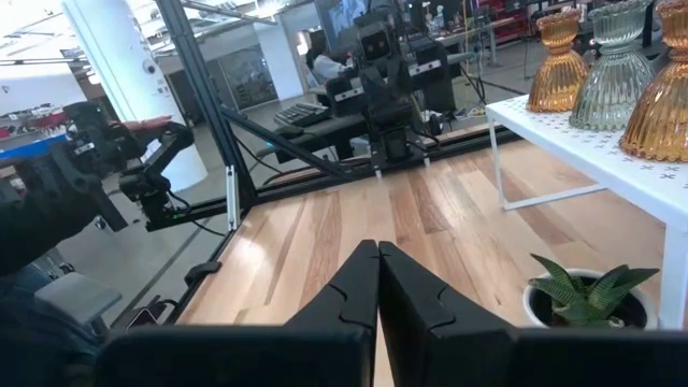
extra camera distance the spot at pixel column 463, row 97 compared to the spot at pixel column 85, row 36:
1.04 m
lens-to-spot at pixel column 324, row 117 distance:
1.15 m
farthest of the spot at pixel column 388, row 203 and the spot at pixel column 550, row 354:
the spot at pixel column 388, row 203
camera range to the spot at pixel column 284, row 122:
1.21 m
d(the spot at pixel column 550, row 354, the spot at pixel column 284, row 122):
1.23 m
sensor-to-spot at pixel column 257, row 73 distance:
4.15 m
